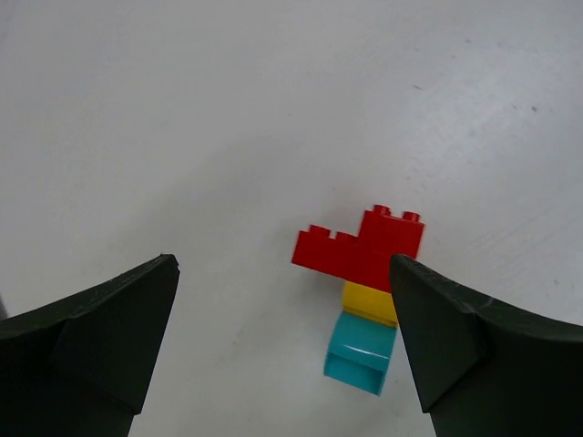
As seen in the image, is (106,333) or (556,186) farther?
(556,186)

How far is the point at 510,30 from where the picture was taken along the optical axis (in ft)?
0.747

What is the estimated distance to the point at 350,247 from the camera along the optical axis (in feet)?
0.610

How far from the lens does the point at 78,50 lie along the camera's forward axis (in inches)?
13.54

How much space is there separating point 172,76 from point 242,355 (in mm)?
240

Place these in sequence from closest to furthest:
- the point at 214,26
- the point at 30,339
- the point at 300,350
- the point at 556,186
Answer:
the point at 30,339, the point at 556,186, the point at 300,350, the point at 214,26

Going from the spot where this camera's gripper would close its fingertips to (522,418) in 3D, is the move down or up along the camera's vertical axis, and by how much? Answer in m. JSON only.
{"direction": "down", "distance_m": 0.021}

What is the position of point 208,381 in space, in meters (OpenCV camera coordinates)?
(-0.066, 0.121, 0.272)

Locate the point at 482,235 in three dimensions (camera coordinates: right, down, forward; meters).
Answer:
(0.118, 0.007, 0.223)

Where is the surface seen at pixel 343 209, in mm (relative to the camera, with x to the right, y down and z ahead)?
(35, -10, 251)

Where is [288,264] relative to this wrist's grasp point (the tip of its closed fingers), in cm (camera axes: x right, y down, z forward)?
(0.2, 1.4, 11.1)

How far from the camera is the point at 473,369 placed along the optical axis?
8.0 cm

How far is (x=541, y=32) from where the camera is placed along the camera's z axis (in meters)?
0.222

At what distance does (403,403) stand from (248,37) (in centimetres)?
29.4

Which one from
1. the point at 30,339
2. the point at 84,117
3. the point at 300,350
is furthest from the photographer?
the point at 84,117

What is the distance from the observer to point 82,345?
8.6 centimetres

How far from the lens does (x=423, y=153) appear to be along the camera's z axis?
0.780 feet

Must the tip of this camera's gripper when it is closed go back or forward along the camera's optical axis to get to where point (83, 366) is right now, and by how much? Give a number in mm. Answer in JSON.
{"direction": "back", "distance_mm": 63}

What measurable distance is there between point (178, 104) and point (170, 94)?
13 mm

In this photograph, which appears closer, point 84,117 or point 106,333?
point 106,333

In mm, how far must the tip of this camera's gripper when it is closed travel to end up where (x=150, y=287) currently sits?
51

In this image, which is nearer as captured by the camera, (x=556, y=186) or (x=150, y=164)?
(x=556, y=186)

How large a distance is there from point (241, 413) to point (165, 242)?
0.478ft

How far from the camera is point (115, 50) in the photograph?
0.329 m

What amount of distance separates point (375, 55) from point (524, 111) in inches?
4.11

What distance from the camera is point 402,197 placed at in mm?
240

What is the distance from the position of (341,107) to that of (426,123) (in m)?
0.061
